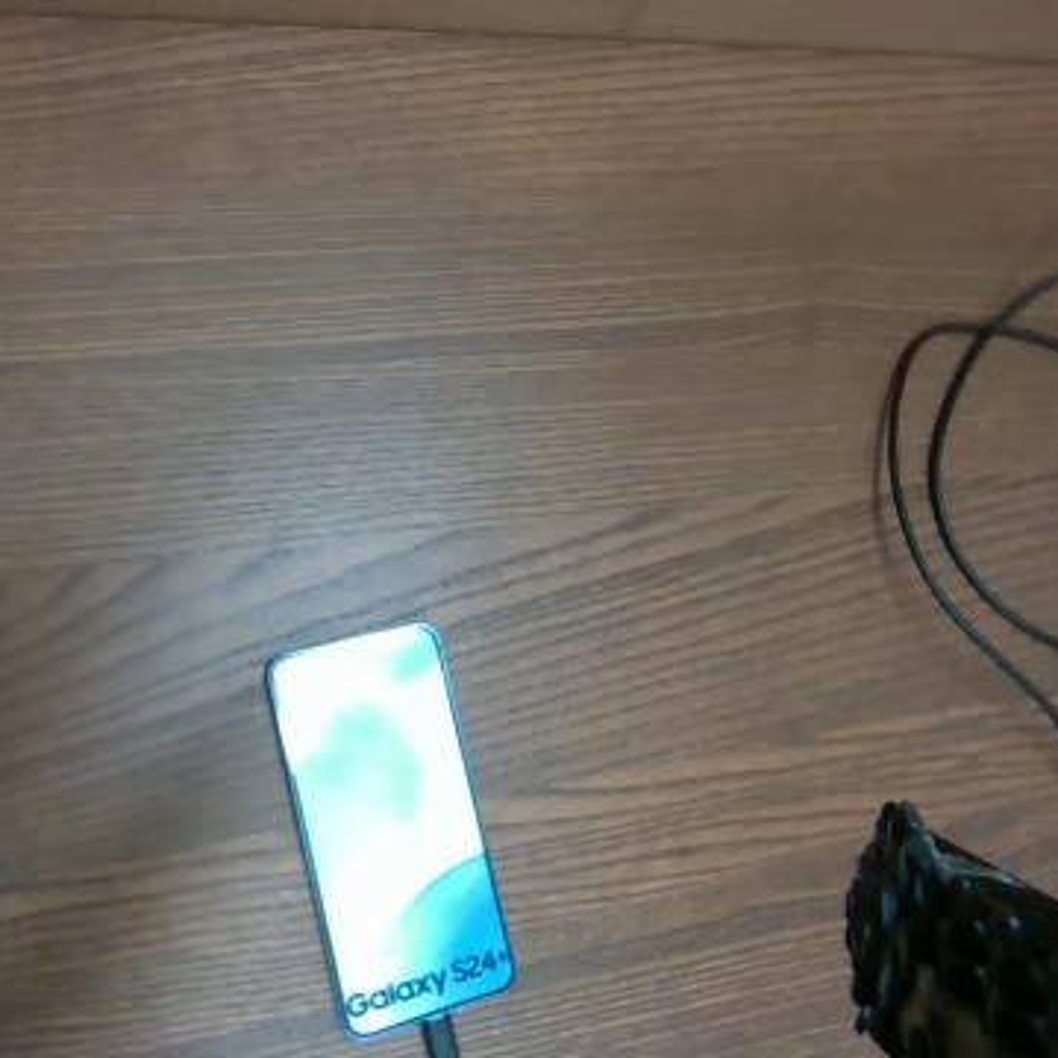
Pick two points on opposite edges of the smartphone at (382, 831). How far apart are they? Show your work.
Real size ≈ 7.4 cm
Endpoints: (303, 849), (475, 811)
Size in pixels = √((475 - 303)² + (849 - 811)²) = 176 px
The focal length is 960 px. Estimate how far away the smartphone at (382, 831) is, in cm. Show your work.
Depth = focal length × real size / size in pixels = 960 × 7.4 / 176 = 40.4 cm
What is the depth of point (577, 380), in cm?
46.8
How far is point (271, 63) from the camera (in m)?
0.456
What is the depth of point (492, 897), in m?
0.405
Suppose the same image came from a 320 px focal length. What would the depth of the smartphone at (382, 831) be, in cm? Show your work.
Depth = focal length × real size / size in pixels = 320 × 7.4 / 176 = 13.5 cm
